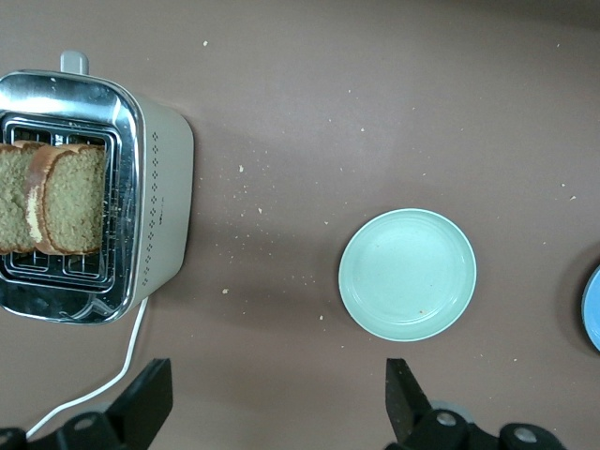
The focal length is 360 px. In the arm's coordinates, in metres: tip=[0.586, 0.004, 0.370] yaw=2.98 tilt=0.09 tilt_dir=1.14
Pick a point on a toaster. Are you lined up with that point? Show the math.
Toaster: pixel (66, 107)
Going straight down, the gripper lands at: (302, 226)
Offset right in the image ≈ -0.212 m
Offset up in the image ≈ 0.147 m
Image right, in the arm's axes = (cos(yaw), sin(yaw)) = (cos(2.98), sin(2.98)) = (-0.987, 0.161)
Image up, in the arm's axes = (-sin(yaw), cos(yaw)) = (-0.161, -0.987)
Move = offset right · image right + offset up · image up = -0.212 · (-0.987, 0.161) + 0.147 · (-0.161, -0.987) = (0.186, -0.179) m
New position = tip + move = (0.586, 0.004) + (0.186, -0.179) = (0.772, -0.175) m
Distance to move = √(0.186² + (-0.179)²) = 0.258 m
Lined up (within 0.02 m)? 0.258 ≥ 0.02, so no
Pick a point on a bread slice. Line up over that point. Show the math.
Bread slice: pixel (66, 175)
Going straight down, the gripper lands at: (302, 226)
Offset right in the image ≈ -0.204 m
Offset up in the image ≈ 0.085 m
Image right, in the arm's axes = (cos(yaw), sin(yaw)) = (cos(2.98), sin(2.98)) = (-0.987, 0.161)
Image up, in the arm's axes = (-sin(yaw), cos(yaw)) = (-0.161, -0.987)
Move = offset right · image right + offset up · image up = -0.204 · (-0.987, 0.161) + 0.085 · (-0.161, -0.987) = (0.188, -0.117) m
New position = tip + move = (0.586, 0.004) + (0.188, -0.117) = (0.774, -0.113) m
Distance to move = √(0.188² + (-0.117)²) = 0.221 m
Lined up before moving (within 0.02 m)? 0.221 ≥ 0.02, so no
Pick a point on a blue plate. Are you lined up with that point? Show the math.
Blue plate: pixel (407, 266)
Going straight down, the gripper lands at: (302, 226)
Offset right in the image ≈ 0.154 m
Offset up in the image ≈ -0.062 m
Image right, in the arm's axes = (cos(yaw), sin(yaw)) = (cos(2.98), sin(2.98)) = (-0.987, 0.161)
Image up, in the arm's axes = (-sin(yaw), cos(yaw)) = (-0.161, -0.987)
Move = offset right · image right + offset up · image up = 0.154 · (-0.987, 0.161) + (-0.062) · (-0.161, -0.987) = (-0.142, 0.086) m
New position = tip + move = (0.586, 0.004) + (-0.142, 0.086) = (0.444, 0.090) m
Distance to move = √((-0.142)² + 0.086²) = 0.166 m
Lined up (within 0.02 m)? 0.166 ≥ 0.02, so no
